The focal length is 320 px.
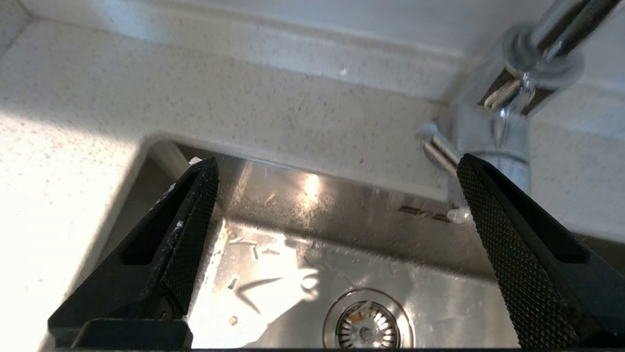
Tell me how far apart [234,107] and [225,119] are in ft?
0.049

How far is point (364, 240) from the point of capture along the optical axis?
432mm

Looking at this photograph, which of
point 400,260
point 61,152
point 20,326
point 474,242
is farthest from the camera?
point 400,260

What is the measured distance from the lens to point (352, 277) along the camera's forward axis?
0.460m

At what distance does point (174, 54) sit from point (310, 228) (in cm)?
26.4

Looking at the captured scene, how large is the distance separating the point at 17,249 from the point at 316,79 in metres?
0.297

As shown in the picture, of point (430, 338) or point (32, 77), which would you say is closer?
point (32, 77)

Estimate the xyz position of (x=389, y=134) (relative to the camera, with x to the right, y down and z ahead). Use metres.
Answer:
(0.077, -0.046, 0.319)

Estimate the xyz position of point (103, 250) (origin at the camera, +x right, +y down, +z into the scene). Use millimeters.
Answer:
(-173, 57, 260)

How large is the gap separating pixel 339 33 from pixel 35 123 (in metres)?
0.288

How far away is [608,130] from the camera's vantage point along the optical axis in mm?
316

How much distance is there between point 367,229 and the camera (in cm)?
39.5

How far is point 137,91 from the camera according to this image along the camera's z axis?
1.021 feet

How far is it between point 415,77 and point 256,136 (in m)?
0.166

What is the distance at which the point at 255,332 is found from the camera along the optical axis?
42.8 centimetres

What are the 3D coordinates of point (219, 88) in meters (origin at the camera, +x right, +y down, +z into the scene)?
(-0.095, -0.093, 0.322)

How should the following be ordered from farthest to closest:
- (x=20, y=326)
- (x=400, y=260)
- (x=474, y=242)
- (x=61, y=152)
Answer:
(x=400, y=260)
(x=474, y=242)
(x=61, y=152)
(x=20, y=326)

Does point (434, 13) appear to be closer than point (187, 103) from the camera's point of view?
Yes

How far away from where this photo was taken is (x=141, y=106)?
30.5 cm

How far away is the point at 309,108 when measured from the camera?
324mm

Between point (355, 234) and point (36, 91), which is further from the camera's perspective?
point (355, 234)

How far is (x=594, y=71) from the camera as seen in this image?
0.846 feet

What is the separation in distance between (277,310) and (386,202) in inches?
9.12
